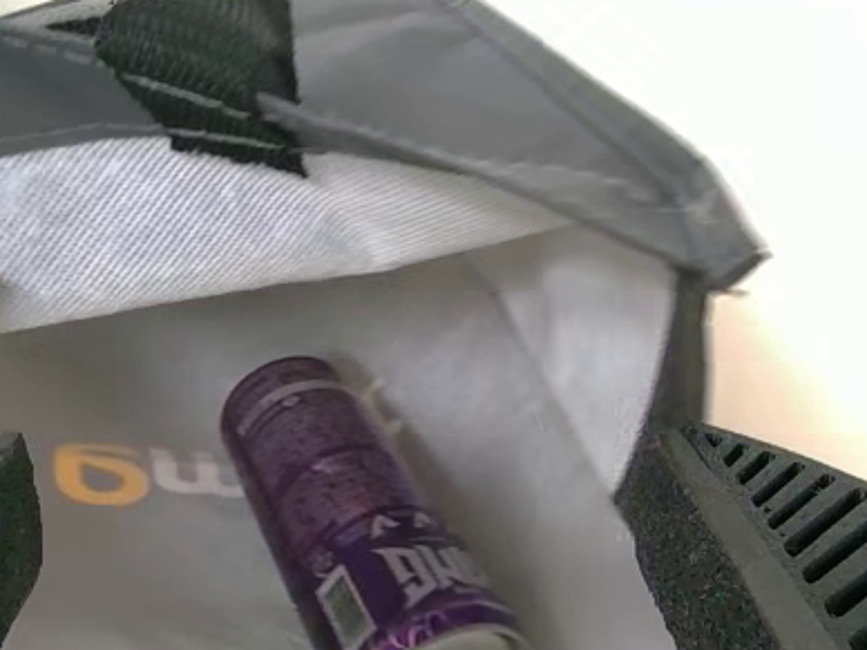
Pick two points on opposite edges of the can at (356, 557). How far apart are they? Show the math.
Actual size ≈ 5.3 cm
Edges: (289, 588), (441, 518)
Apparent size = √((441 − 289)² + (588 − 518)²) = 167 px
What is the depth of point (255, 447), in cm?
32.8
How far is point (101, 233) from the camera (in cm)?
17.2
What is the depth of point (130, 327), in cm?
40.4
